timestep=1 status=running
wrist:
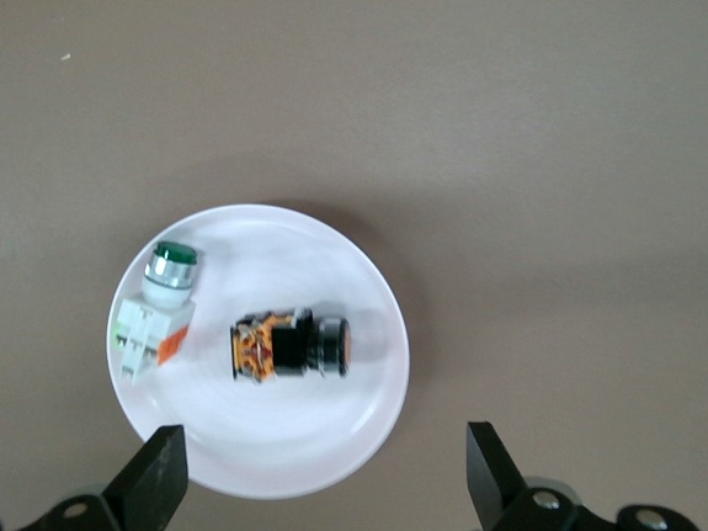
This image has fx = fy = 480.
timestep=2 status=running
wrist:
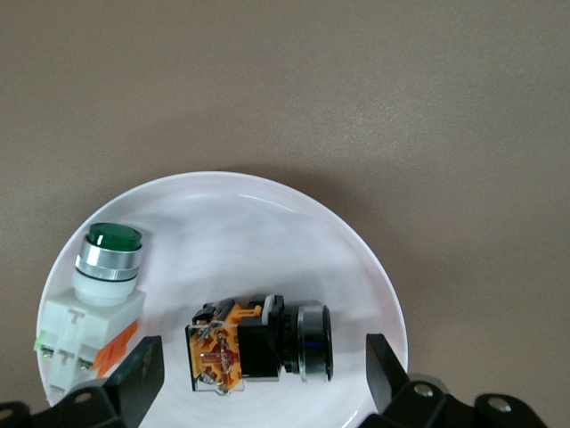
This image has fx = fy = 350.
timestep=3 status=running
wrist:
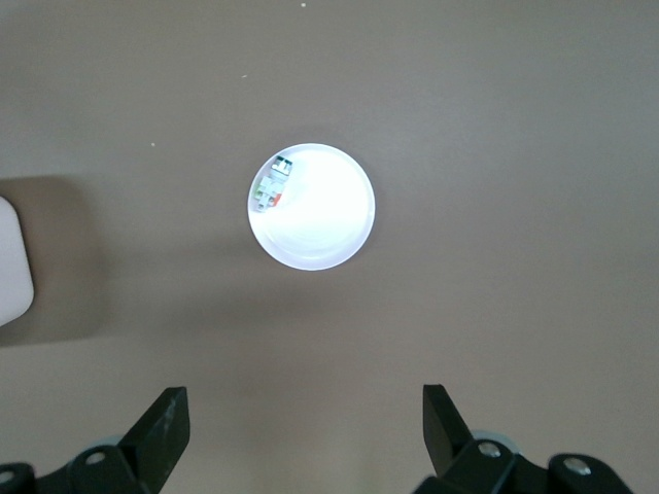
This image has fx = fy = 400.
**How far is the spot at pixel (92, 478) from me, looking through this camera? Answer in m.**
0.096 meters.

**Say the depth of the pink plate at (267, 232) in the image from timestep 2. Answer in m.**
0.175 meters.

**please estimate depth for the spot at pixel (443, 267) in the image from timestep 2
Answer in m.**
0.178 meters.

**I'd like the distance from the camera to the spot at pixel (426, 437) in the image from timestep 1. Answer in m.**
0.308 meters.

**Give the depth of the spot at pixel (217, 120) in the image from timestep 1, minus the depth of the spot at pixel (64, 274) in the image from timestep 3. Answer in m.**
-0.331 meters.

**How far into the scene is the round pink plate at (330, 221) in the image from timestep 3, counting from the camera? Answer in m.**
0.597 meters.

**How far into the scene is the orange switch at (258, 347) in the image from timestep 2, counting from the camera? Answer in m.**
0.157 meters.

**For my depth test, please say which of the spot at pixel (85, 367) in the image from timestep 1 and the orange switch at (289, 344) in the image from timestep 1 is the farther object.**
The spot at pixel (85, 367) in the image from timestep 1.

